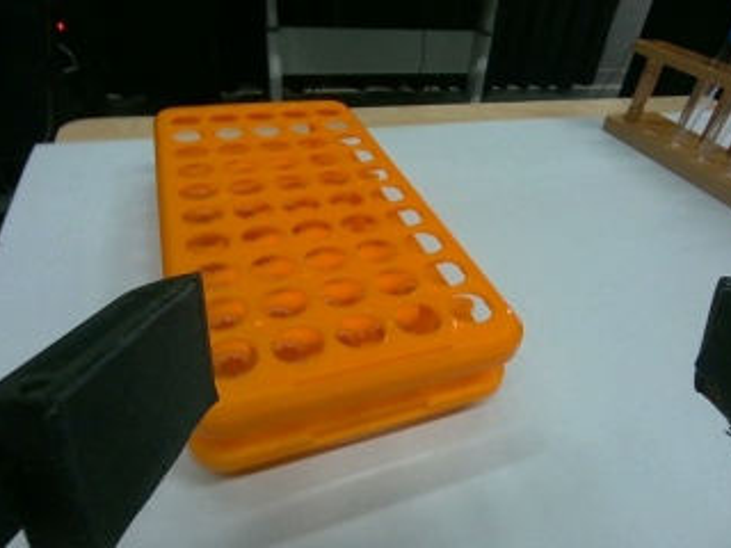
* **the orange rack seen at 311,263 camera range (millimeters):** 213
* **greater camera distance (the spot at pixel 519,65, the spot at pixel 304,288):** spot at pixel 519,65
* **the spot at pixel 681,318 depth (from camera) (millimeters):** 265
